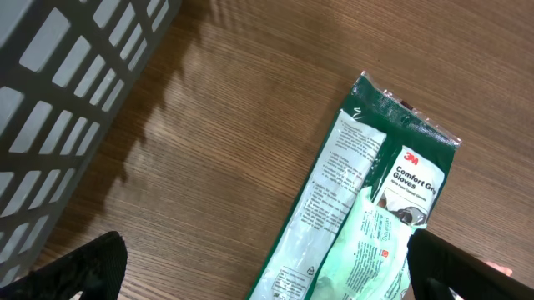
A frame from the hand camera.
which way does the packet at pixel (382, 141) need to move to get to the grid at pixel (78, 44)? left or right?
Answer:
left
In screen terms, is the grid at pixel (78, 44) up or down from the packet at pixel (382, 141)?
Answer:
up
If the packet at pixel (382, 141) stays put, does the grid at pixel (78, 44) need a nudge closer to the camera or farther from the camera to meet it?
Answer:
farther
